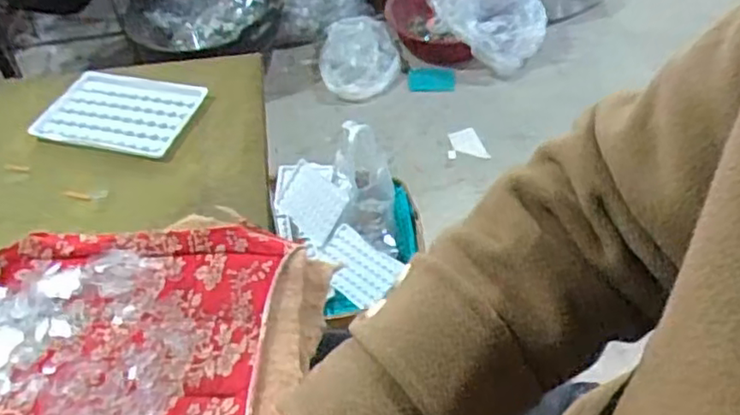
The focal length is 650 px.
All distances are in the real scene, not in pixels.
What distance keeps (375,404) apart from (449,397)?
0.033 metres

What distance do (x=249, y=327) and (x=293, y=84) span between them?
4.687ft

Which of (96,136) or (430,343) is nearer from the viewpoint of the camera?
(430,343)

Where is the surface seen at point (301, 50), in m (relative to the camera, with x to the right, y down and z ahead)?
(-0.198, -0.455, 1.876)

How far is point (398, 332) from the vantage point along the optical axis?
0.286 m

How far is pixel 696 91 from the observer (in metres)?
0.249

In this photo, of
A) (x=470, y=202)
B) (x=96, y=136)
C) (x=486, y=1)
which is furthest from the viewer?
(x=486, y=1)

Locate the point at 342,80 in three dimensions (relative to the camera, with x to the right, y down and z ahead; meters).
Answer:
(-0.072, -0.334, 1.709)

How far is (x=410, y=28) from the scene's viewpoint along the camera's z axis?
1866 mm

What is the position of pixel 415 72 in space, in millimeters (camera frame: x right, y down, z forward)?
(122, -364, 1741)

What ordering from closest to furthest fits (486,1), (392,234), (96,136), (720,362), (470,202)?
(720,362)
(96,136)
(392,234)
(470,202)
(486,1)

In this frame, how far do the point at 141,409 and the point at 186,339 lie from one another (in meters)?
0.048

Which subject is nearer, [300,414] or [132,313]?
[300,414]

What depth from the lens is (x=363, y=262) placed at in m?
0.971

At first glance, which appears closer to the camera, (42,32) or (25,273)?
(25,273)

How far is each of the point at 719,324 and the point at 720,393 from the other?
0.019m

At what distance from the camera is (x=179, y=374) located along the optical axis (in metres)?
0.387

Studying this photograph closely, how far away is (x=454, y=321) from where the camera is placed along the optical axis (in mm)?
284

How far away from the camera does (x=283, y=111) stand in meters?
1.664

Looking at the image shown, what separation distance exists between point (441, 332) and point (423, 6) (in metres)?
1.723

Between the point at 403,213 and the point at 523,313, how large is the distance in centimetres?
72.7

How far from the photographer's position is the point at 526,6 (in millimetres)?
1756

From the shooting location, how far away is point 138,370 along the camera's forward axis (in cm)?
39.0
